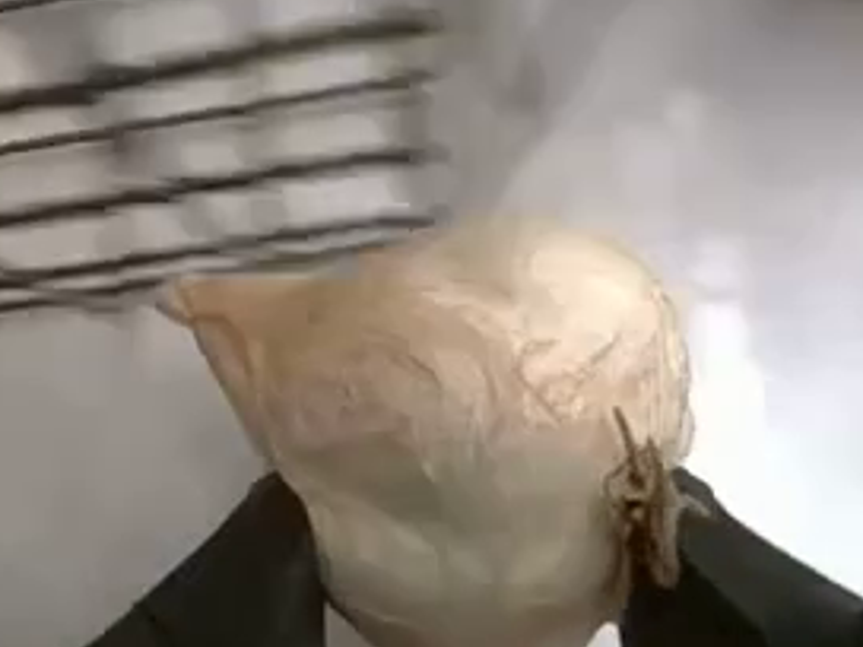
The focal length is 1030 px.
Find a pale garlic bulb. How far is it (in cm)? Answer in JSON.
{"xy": [455, 442], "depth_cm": 9.0}
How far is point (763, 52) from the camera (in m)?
0.179
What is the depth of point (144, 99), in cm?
18.3
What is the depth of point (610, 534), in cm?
9.3
